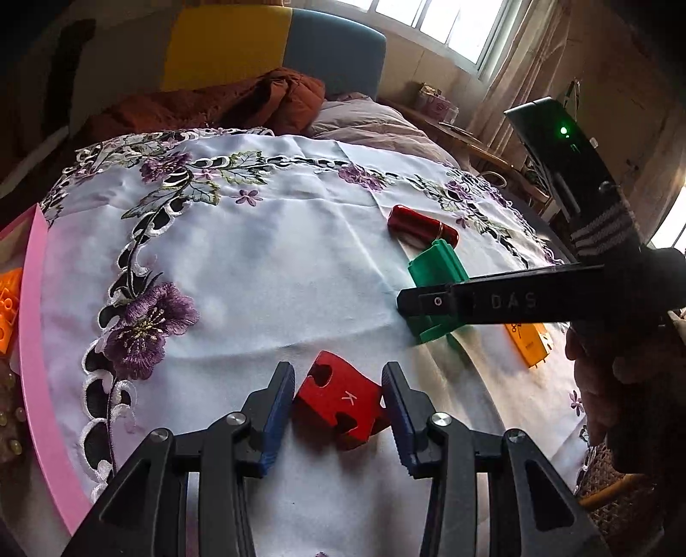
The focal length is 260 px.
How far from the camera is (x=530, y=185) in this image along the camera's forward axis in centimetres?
121.4

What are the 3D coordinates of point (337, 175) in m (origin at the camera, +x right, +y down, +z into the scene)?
(0.000, -0.145, 0.283)

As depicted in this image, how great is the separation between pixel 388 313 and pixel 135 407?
6.15 inches

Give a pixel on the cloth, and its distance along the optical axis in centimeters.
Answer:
[266,266], 16.4 centimeters

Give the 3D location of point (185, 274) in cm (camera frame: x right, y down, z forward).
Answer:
(-9.2, -1.5, 14.0)

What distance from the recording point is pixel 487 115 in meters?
1.08

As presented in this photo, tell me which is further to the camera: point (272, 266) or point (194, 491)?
point (272, 266)

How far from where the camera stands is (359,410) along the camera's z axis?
0.343 ft

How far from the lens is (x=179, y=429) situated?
9.0 cm

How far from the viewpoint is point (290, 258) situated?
17.5 cm

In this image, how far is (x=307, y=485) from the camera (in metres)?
0.09

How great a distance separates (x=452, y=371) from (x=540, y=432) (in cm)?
9.7

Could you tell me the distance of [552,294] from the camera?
7.2 cm

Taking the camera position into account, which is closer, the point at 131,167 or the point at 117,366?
the point at 117,366

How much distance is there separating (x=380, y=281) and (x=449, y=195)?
26.7cm

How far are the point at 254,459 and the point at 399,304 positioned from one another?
13.5 centimetres

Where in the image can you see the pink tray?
(34, 343)

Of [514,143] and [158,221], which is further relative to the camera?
[514,143]

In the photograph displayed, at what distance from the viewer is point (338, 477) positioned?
0.10 metres
